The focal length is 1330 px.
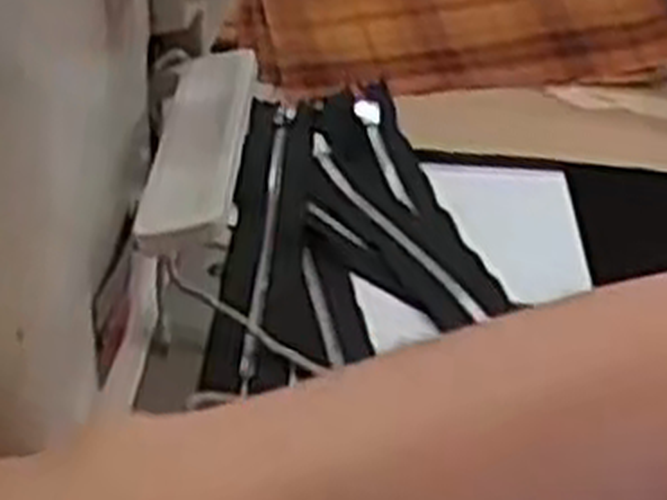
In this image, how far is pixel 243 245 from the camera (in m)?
0.479

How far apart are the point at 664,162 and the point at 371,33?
0.473ft

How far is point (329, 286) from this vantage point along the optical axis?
0.457m

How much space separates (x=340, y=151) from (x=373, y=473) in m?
0.234

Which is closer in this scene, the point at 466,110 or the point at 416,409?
the point at 416,409

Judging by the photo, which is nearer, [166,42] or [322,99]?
[166,42]

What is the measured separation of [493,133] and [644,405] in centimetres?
23.0

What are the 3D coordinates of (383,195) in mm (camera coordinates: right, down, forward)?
(19, -21, 507)

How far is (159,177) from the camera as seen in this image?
0.376m

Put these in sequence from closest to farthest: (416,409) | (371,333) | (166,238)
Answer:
(416,409) < (166,238) < (371,333)

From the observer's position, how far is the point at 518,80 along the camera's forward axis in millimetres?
579

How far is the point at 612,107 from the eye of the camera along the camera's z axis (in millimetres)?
567

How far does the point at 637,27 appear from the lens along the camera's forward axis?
592 mm

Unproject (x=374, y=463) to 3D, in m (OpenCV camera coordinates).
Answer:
(0.010, 0.049, 0.310)

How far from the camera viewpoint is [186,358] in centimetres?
43.2

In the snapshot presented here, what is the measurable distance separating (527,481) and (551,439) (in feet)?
0.038

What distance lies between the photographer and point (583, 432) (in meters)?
0.321

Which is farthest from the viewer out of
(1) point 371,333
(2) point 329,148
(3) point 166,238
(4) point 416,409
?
(2) point 329,148

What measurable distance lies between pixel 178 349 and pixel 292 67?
186 millimetres

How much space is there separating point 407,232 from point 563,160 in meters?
0.089

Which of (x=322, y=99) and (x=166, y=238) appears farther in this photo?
(x=322, y=99)

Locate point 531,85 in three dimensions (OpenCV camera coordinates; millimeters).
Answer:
(87, -73, 579)

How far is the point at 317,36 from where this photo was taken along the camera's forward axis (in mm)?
592
